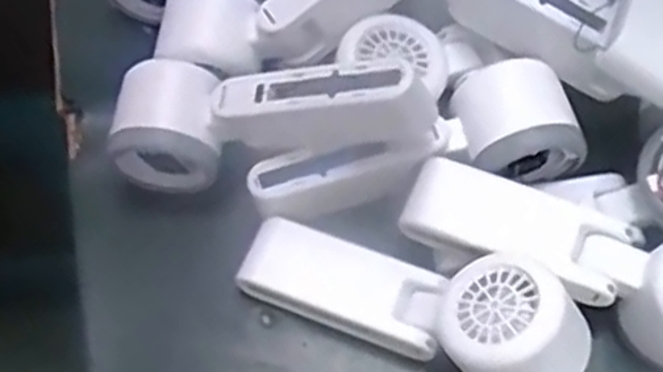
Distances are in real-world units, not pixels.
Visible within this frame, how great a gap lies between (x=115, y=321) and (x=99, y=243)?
0.040m

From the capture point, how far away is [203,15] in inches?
16.58

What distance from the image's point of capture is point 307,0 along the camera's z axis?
1.329 feet

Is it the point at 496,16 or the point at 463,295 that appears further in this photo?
the point at 496,16

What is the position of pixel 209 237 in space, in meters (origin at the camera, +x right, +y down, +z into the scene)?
(-0.063, 0.027, 0.422)

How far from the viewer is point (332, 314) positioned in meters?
0.393

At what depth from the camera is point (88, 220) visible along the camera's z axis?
41.2 cm

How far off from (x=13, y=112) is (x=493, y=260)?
554mm

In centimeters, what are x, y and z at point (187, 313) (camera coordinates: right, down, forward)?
(-7.2, 6.4, 41.0)

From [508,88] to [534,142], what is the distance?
0.036 metres

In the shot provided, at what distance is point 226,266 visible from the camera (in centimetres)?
41.7

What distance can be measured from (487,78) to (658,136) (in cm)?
8.5

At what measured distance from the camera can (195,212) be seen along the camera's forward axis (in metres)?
0.426

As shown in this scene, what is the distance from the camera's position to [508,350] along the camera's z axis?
1.124ft

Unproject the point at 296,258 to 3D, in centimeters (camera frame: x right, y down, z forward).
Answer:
(-1.7, 3.5, 39.6)

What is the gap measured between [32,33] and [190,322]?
35.4cm

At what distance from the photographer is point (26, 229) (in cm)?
95.7

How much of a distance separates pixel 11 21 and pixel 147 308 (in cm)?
32.1

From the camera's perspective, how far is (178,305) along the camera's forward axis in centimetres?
41.0
